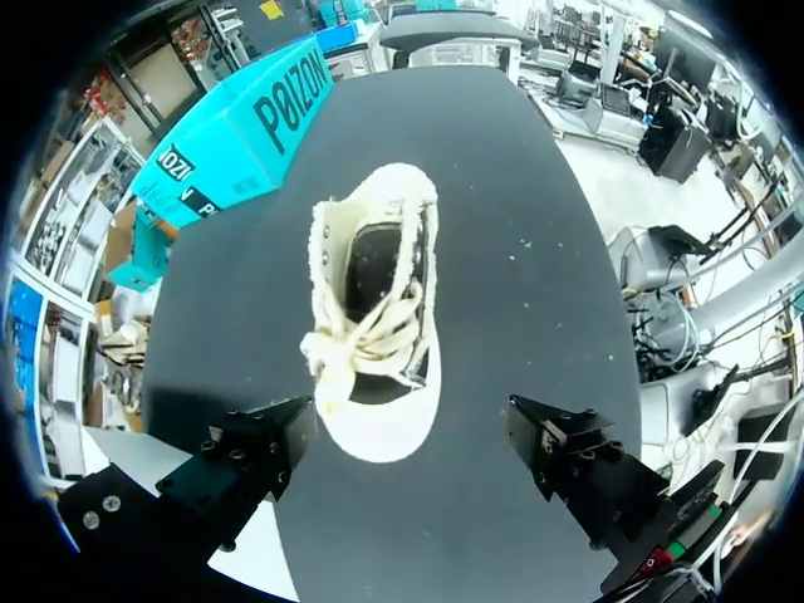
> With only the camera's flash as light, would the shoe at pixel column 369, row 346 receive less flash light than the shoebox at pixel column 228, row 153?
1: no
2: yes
1
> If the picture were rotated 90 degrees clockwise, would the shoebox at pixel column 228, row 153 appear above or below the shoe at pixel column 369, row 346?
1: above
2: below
1
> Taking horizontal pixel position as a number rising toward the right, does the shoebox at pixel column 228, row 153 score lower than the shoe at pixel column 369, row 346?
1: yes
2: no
1
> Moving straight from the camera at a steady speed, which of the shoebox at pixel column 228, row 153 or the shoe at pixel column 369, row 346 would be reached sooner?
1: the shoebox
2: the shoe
2
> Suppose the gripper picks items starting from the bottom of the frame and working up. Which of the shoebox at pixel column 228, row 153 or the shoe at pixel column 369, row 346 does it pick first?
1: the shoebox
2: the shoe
2
